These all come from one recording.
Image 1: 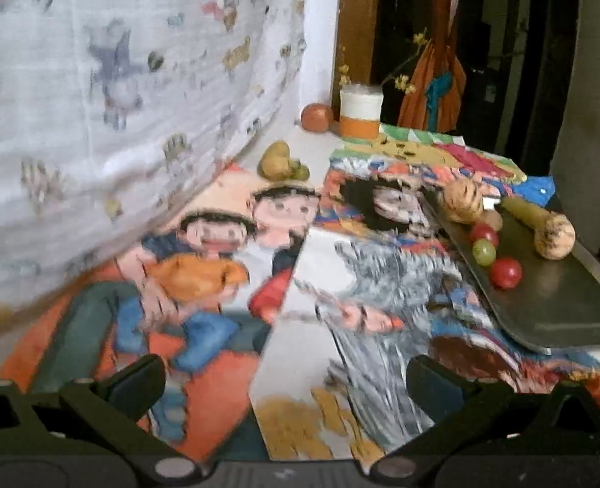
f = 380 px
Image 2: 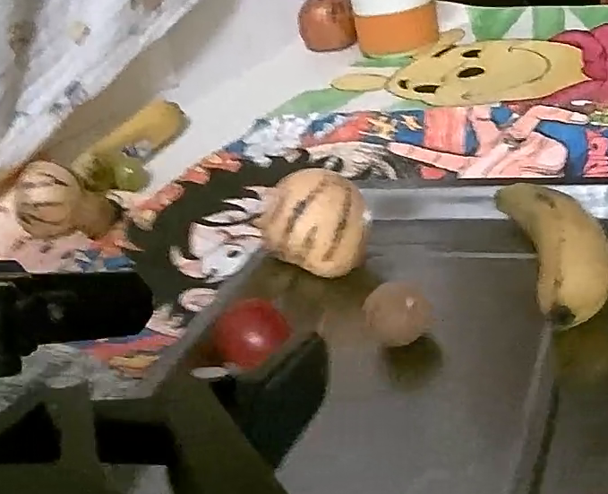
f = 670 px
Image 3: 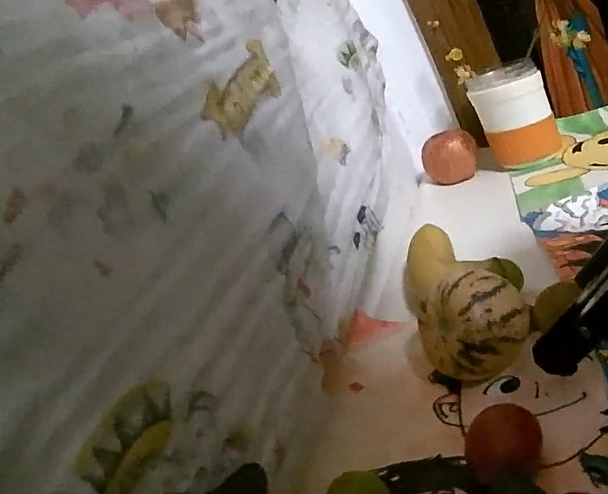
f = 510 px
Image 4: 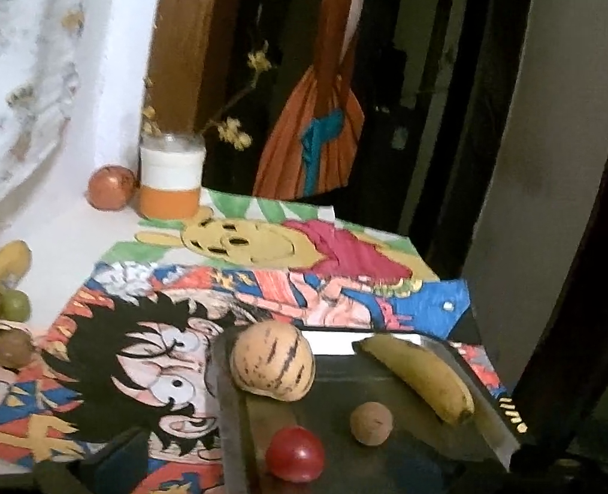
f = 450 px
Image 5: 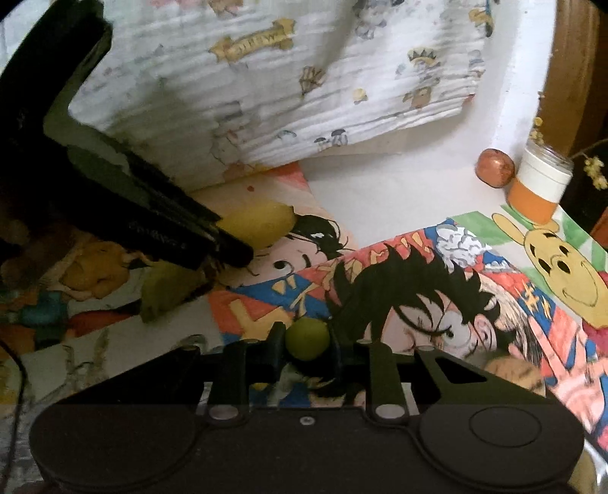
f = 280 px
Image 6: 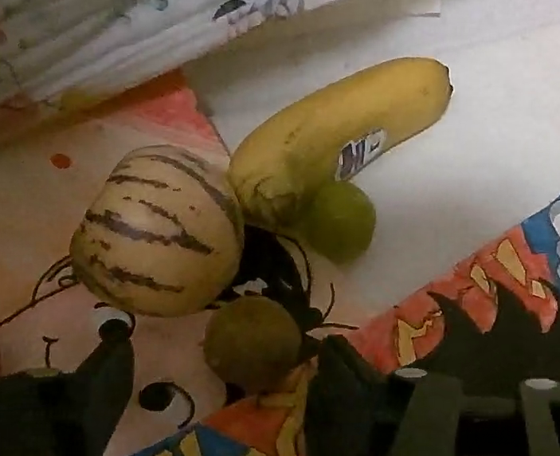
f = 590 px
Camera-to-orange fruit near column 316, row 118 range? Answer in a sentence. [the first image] The range from the camera to the orange fruit near column 316, row 118 is 723 millimetres.
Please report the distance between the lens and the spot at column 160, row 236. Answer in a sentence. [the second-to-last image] The spot at column 160, row 236 has a depth from the camera of 112 millimetres.
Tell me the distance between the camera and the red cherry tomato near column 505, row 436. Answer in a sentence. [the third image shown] The red cherry tomato near column 505, row 436 appears at a camera distance of 156 millimetres.
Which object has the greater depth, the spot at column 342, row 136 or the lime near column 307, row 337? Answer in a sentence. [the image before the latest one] From the camera's viewpoint, the farther of the spot at column 342, row 136 and the lime near column 307, row 337 is the spot at column 342, row 136.
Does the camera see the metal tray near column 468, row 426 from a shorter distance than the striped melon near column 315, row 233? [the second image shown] Yes.
